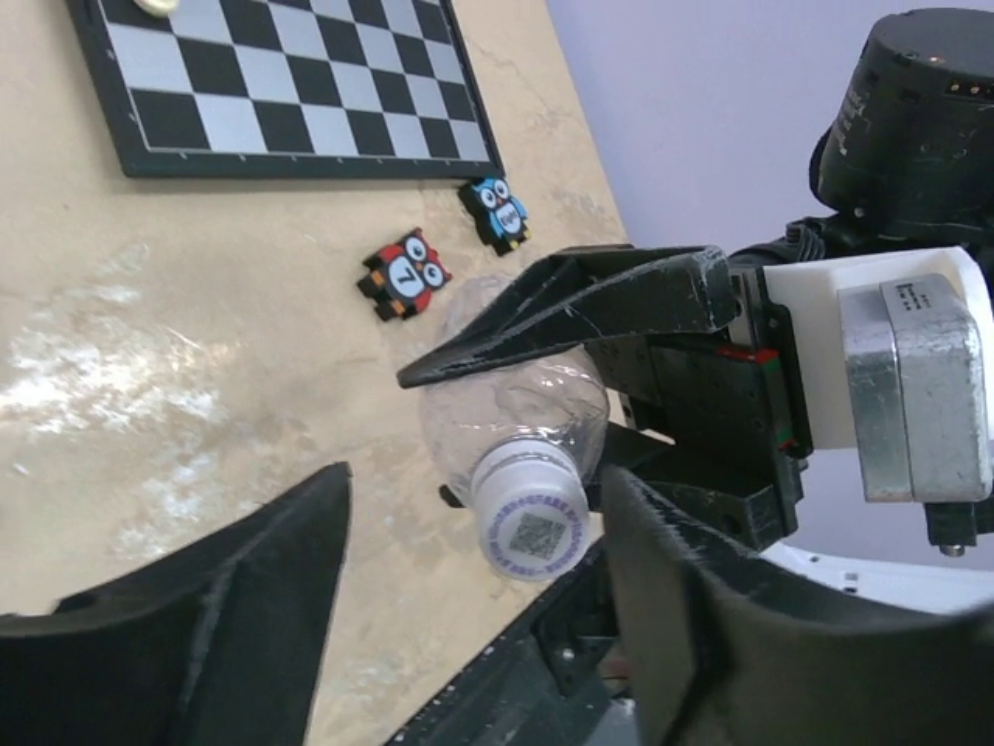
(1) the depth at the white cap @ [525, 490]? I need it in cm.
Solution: 15.4 centimeters
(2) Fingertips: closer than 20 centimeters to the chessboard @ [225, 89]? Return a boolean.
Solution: False
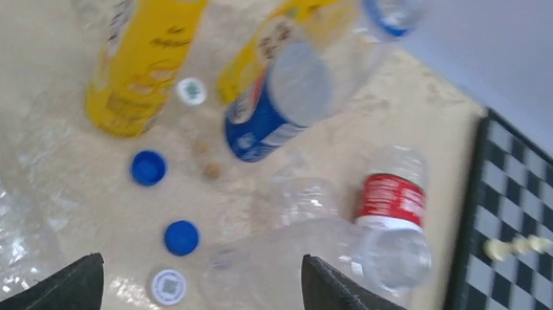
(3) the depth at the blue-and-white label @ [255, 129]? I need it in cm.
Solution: 29.3 centimeters
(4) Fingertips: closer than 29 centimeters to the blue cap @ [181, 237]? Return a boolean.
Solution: True
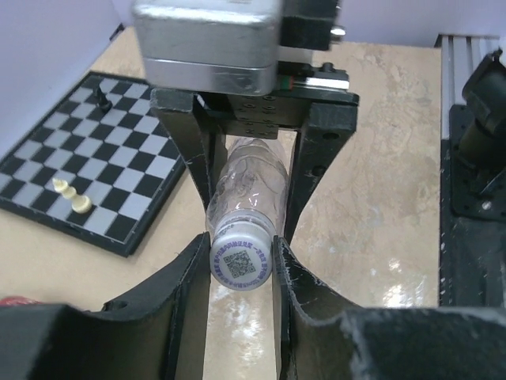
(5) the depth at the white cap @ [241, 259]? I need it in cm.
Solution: 13.5 centimeters
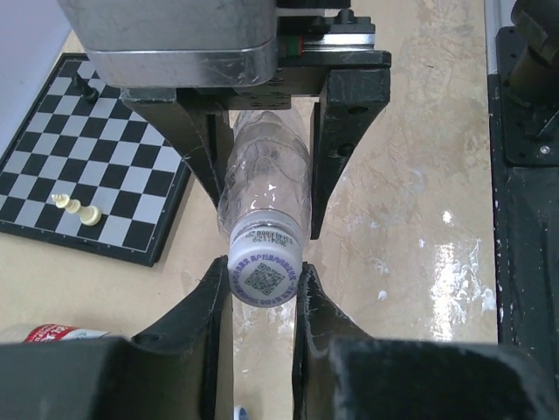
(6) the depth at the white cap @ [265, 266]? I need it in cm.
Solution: 12.7 centimeters
